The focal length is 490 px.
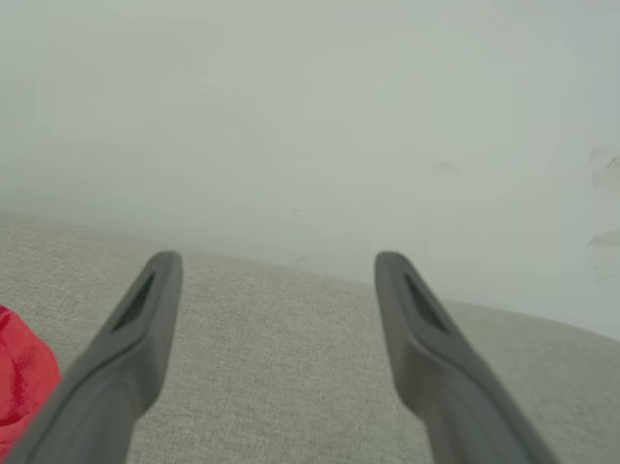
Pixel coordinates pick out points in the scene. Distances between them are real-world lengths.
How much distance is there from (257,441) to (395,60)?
425mm

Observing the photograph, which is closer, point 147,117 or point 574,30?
point 574,30

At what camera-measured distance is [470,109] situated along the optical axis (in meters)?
0.55

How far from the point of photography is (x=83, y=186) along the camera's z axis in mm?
629

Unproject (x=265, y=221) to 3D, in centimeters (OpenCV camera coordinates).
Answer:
(-5.7, -1.3, 62.8)

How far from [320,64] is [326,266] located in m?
0.25

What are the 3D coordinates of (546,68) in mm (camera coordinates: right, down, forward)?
(246, -171, 530)

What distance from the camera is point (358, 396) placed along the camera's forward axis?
0.993 feet

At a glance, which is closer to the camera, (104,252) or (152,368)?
(152,368)

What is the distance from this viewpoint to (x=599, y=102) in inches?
21.22

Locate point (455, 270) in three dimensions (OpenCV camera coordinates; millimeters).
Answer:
(182, 49, 633)

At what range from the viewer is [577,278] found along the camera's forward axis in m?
0.62

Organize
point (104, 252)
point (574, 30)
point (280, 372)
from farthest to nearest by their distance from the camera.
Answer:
point (574, 30), point (104, 252), point (280, 372)

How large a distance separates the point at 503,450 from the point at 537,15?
548 millimetres

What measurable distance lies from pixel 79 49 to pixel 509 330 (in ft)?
1.79

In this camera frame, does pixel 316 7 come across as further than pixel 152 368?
Yes

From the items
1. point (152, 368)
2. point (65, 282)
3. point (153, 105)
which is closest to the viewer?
point (152, 368)

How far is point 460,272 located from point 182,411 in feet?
1.49

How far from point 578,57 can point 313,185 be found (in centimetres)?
30.9

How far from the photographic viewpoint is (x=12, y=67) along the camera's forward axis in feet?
1.88

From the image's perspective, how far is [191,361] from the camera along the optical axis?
0.30 meters

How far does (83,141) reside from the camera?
603 mm

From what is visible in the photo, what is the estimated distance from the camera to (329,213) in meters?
0.62
